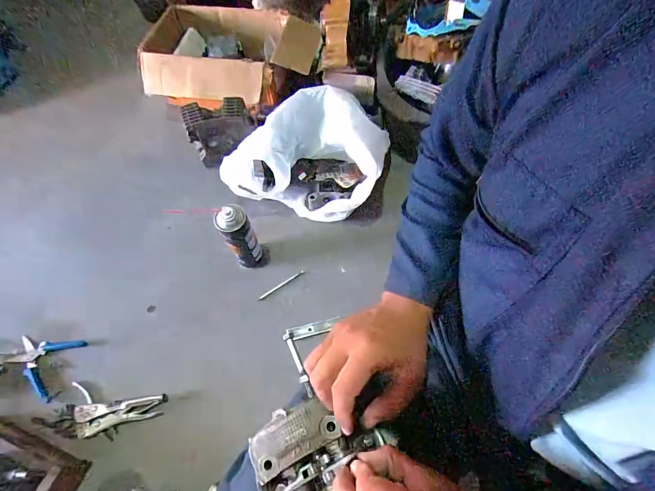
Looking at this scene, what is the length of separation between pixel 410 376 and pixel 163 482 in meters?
0.623

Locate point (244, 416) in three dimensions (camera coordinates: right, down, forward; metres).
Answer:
(-0.183, 0.373, 0.752)

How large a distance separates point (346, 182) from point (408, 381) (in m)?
0.611

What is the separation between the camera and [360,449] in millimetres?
322

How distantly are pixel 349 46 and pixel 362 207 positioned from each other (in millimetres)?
419

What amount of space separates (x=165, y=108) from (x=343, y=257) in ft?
2.292

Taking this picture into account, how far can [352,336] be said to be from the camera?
32.4 centimetres

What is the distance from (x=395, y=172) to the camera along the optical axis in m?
0.816

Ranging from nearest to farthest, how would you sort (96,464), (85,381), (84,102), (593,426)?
1. (593,426)
2. (96,464)
3. (85,381)
4. (84,102)

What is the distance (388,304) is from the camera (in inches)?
14.22

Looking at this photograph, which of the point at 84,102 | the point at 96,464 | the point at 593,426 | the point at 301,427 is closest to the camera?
the point at 593,426

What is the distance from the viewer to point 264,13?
3.235 feet

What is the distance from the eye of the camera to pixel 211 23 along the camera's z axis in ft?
3.316

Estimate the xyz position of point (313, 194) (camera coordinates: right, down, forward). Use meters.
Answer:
(-0.037, -0.130, 0.872)

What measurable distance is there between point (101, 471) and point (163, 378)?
0.608 feet

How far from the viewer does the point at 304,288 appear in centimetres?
82.2

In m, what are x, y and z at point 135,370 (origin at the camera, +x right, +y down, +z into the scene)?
(-0.412, 0.268, 0.738)

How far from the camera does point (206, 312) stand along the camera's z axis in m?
0.805

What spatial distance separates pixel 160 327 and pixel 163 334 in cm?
1.9

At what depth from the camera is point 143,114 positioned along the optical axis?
1034mm

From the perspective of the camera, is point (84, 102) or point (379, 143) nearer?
point (379, 143)

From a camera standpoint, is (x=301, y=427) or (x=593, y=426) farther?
(x=301, y=427)

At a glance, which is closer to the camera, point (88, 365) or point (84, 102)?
point (88, 365)
